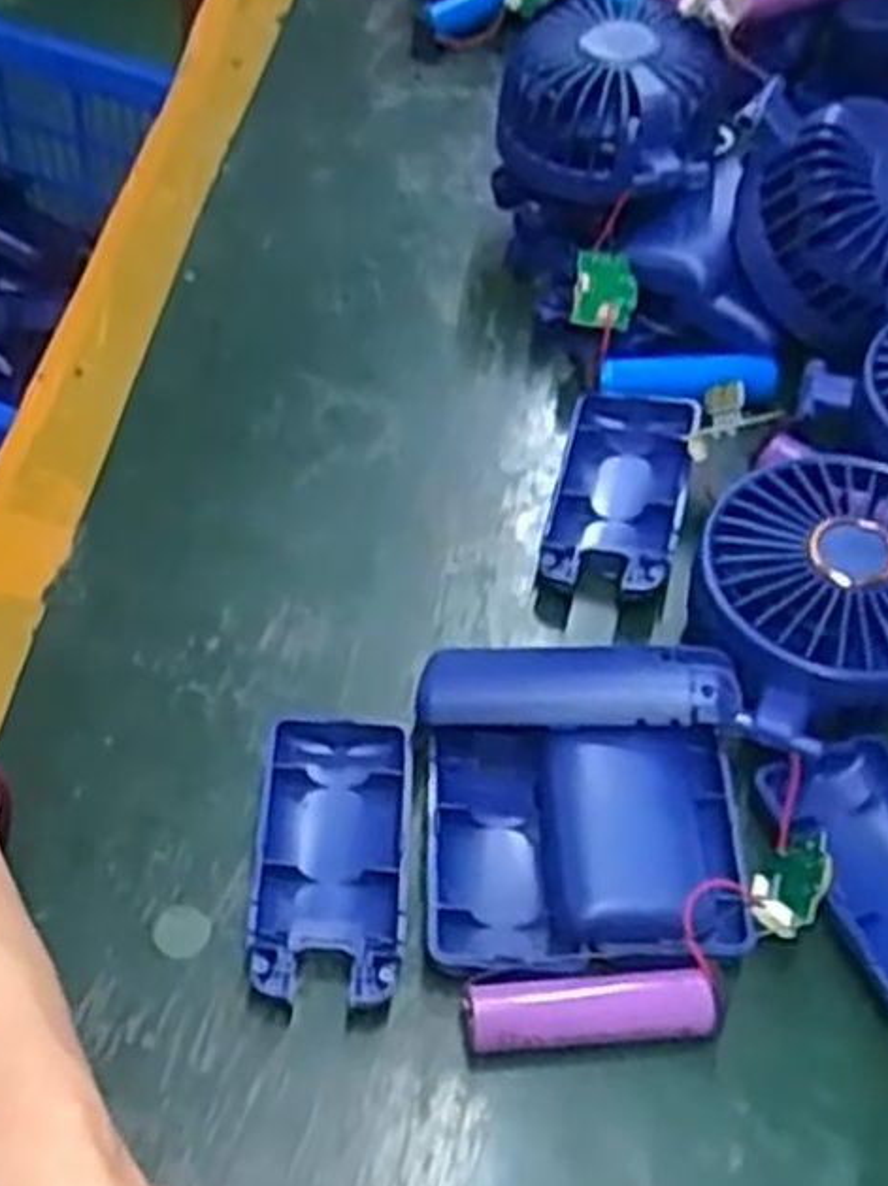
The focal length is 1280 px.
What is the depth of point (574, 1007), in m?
0.344
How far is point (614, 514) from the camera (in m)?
0.442
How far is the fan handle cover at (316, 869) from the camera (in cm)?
38.5
